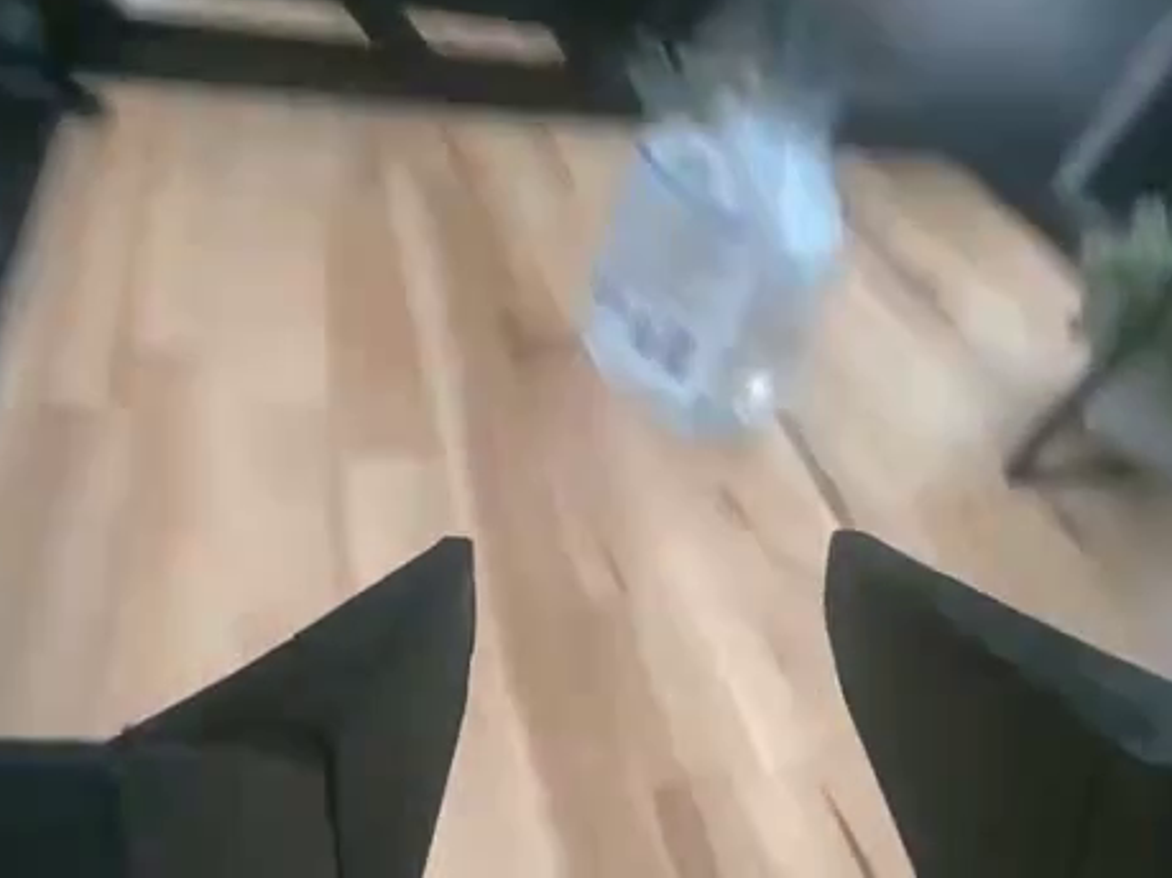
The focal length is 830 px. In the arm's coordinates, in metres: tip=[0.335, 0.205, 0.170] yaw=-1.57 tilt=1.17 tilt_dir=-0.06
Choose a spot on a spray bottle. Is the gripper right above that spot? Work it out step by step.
Spray bottle: at (711, 251)
Where the gripper would land: below the picture
Gap right in the picture ≈ 0.064 m
Gap up in the picture ≈ 0.250 m
Picture right, in the arm's axes = (cos(yaw), sin(yaw)) = (cos(-1.57), sin(-1.57)) = (0.001, -1.000)
Picture up, in the arm's axes = (-sin(yaw), cos(yaw)) = (1.000, 0.001)
Move = gap right × picture right + gap up × picture up = 0.064 × (0.001, -1.000) + 0.250 × (1.000, 0.001) = (0.250, -0.064) m
Goal = tip + move = (0.335, 0.205) + (0.250, -0.064) = (0.585, 0.141) m
Length of the move = √(0.250² + (-0.064)²) = 0.258 m
Lined up (within 0.02 m)? 0.258 ≥ 0.02, so no
